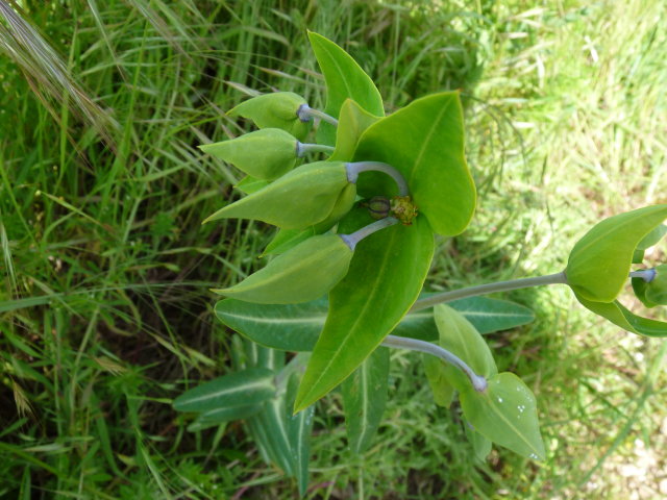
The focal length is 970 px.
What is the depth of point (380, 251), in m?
0.284
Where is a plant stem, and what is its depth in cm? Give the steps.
Location: (489, 289)
Edges: (410, 309), (564, 274)
Size in the image = √((564 - 410)² + (309 - 274)²) = 158 px
Physical size ≈ 5.0 cm
Depth = focal length × physical size / size in the image = 970 × 5.0 / 158 = 30.7 cm
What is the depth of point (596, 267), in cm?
27.8
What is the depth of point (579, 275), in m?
0.284
